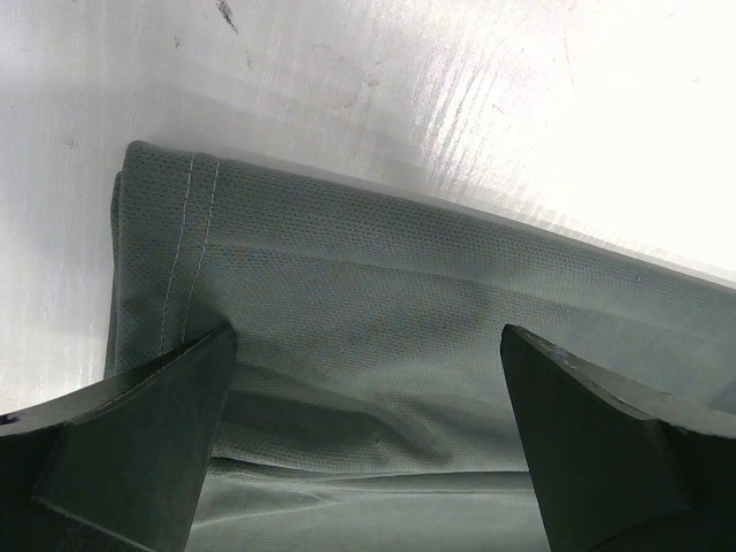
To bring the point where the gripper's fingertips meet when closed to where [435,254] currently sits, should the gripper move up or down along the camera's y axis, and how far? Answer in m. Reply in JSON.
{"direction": "up", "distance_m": 0.027}

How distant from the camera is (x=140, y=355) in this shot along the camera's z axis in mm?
135

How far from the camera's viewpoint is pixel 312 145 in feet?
0.396

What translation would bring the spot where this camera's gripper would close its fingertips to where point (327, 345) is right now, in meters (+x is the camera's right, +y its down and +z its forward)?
(-0.011, 0.002, 0.002)

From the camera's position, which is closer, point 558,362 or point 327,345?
point 558,362

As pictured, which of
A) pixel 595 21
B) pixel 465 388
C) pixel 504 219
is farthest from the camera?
pixel 465 388

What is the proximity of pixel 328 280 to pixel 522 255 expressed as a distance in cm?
6.3

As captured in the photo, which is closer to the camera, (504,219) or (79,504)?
(79,504)

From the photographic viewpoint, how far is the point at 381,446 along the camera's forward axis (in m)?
0.172

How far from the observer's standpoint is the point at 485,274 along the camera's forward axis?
14.7 cm

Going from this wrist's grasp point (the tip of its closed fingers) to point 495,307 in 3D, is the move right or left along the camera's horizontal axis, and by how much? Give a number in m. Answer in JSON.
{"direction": "right", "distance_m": 0.047}

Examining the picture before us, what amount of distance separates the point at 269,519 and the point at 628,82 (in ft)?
0.724

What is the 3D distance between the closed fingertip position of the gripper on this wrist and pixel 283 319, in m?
0.026

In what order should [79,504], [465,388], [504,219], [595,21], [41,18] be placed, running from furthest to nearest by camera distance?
[465,388], [504,219], [595,21], [41,18], [79,504]

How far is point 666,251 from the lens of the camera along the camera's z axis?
0.537ft

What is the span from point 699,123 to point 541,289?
0.070 meters

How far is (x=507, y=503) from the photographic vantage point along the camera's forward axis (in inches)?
9.26

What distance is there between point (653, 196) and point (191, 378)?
15.6cm

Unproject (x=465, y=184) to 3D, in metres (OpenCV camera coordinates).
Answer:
(0.030, -0.031, 0.135)

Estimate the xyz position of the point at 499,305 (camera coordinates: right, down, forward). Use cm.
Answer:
(4.7, 0.6, 15.7)

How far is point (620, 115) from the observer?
0.132 meters

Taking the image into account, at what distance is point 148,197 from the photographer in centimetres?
11.0

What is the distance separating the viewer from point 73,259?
0.125 m

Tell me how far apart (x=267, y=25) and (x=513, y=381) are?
116 mm

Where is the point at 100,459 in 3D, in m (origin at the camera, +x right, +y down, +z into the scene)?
(-0.045, 0.029, 0.077)

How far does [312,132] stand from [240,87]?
2.0 centimetres

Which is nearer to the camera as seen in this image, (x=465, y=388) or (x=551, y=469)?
(x=551, y=469)
